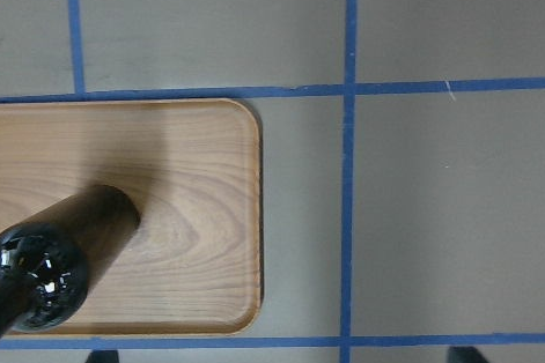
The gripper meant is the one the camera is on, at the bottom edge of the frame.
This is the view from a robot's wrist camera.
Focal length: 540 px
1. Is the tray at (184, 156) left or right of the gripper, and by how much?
Left by 6.5cm.
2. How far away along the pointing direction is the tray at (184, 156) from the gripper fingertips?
Approximately 34.1cm.
